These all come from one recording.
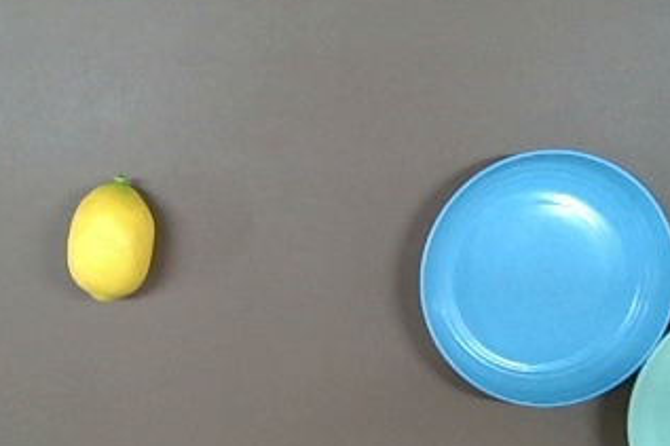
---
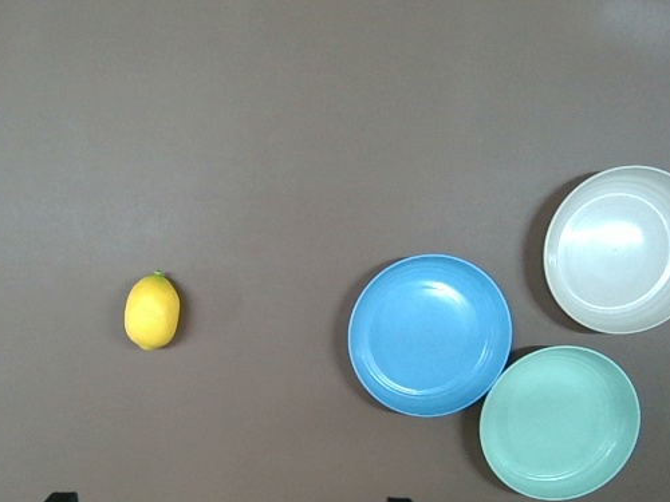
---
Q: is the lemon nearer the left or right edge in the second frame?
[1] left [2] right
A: [1]
